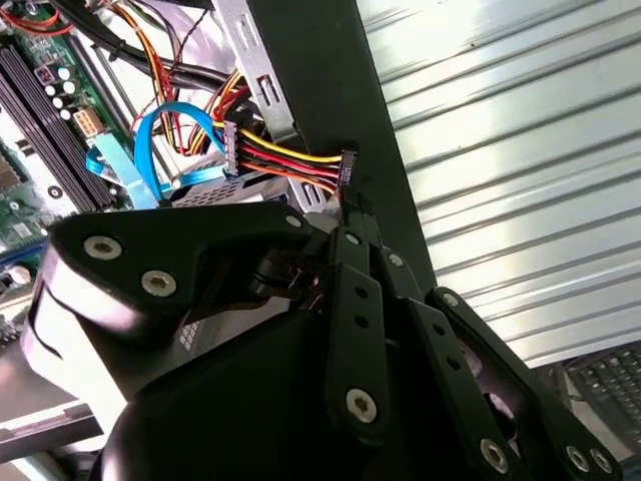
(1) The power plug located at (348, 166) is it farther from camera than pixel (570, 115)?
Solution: nope
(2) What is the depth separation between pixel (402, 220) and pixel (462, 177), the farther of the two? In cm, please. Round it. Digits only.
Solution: 18
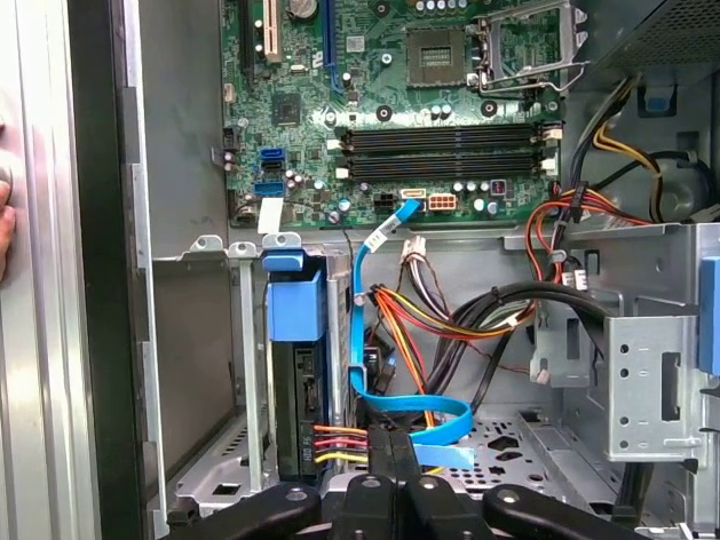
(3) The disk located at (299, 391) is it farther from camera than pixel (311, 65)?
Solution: nope
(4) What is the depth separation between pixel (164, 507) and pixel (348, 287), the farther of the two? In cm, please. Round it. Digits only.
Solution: 7
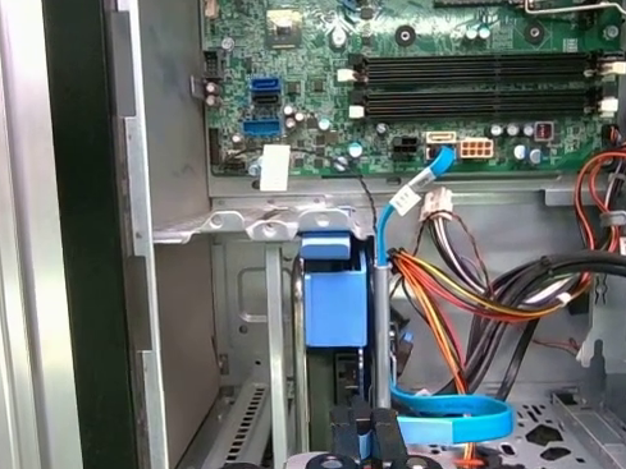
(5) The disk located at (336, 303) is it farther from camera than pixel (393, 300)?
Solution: nope
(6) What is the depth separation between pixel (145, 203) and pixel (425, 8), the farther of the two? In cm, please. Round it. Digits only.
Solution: 13
